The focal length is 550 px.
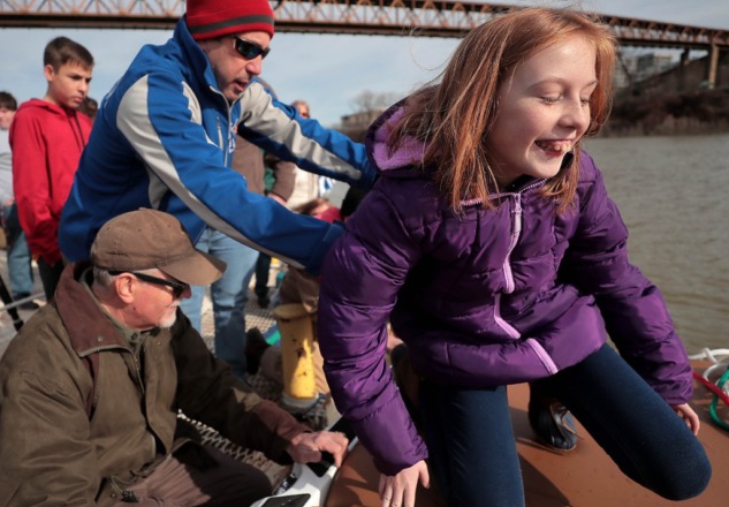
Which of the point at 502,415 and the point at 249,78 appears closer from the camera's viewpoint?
the point at 502,415

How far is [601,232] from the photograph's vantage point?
137 cm

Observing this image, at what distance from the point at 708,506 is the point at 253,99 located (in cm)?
177

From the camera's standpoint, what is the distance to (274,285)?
176 inches

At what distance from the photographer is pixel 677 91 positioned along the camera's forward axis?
1446 inches

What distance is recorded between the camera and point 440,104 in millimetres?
1144

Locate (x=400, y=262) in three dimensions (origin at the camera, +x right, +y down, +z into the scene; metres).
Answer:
(0.08, 0.02, 1.18)

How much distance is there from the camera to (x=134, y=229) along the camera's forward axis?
1316mm

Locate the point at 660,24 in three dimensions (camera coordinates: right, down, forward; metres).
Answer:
(22.39, -17.28, 41.27)

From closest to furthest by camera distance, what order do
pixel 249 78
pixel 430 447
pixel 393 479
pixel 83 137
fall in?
pixel 393 479
pixel 430 447
pixel 249 78
pixel 83 137

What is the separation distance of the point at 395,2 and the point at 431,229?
3853 cm

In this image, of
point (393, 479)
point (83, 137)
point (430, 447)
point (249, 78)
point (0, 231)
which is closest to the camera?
point (393, 479)

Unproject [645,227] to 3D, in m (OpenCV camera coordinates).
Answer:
(4.18, -0.38, 8.05)

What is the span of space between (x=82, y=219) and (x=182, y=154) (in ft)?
1.89

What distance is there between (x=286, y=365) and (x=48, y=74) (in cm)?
168

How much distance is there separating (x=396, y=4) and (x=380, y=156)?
126 ft

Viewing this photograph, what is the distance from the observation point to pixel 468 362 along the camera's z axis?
1.32 meters

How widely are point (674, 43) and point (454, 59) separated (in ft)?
154

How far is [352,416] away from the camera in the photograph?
4.02 feet

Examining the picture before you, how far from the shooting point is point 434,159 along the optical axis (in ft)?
3.72

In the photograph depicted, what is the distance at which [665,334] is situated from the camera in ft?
4.75

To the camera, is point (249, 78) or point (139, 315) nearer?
point (139, 315)

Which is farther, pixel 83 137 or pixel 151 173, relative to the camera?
pixel 83 137
